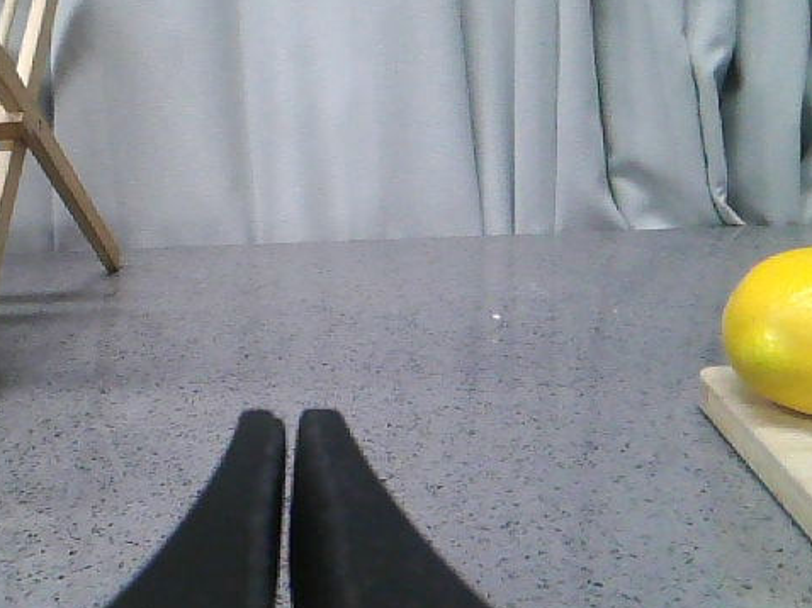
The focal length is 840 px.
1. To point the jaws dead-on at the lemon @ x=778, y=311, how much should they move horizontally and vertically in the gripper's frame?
right by 18.8 centimetres, then down by 6.9 centimetres
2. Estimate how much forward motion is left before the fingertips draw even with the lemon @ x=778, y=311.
about 19.0 centimetres
